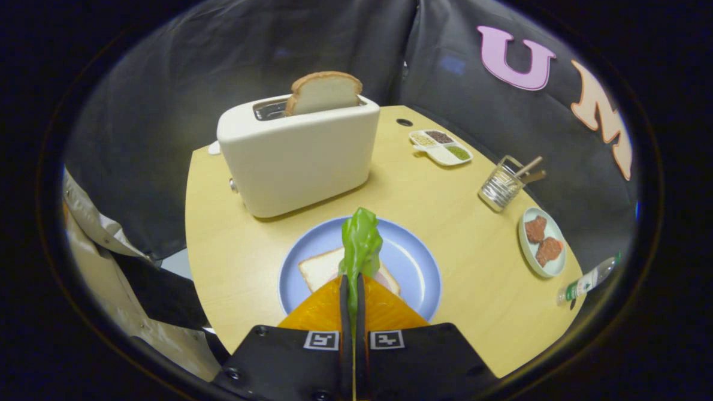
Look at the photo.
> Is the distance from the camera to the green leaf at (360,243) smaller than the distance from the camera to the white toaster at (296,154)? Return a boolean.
true
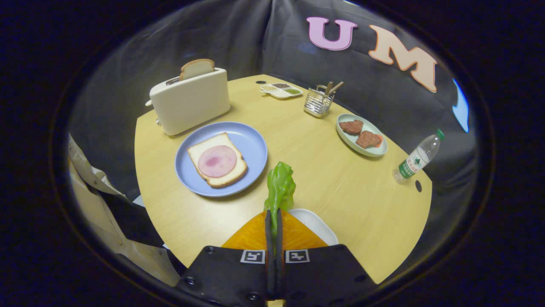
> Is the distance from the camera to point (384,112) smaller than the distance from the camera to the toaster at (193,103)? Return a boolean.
false
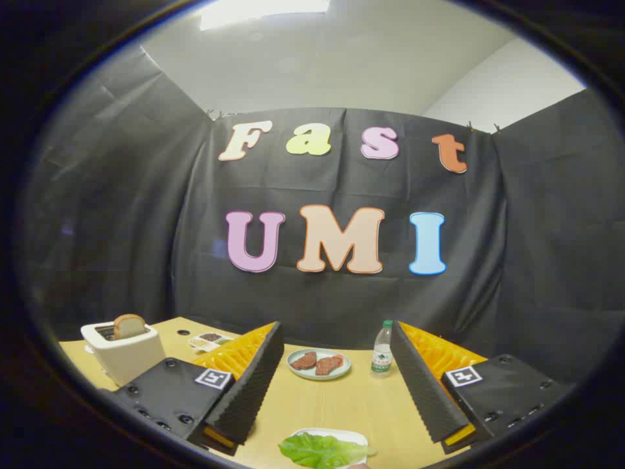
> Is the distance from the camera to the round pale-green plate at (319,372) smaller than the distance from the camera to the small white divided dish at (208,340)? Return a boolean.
true
